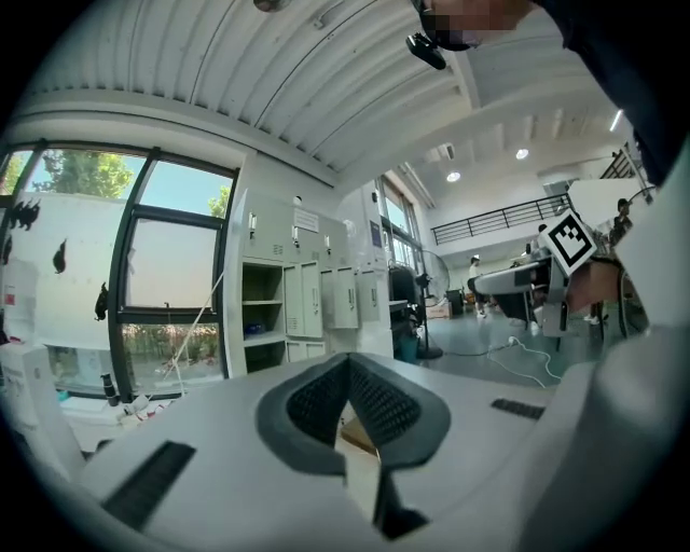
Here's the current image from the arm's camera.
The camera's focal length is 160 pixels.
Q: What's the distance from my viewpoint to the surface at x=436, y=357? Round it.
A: 181 centimeters
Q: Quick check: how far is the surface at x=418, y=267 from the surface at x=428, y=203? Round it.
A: 293 centimeters
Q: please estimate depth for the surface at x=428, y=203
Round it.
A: 579 centimeters
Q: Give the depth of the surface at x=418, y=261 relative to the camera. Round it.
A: 506 centimeters
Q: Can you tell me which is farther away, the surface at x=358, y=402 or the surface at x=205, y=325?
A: The surface at x=205, y=325
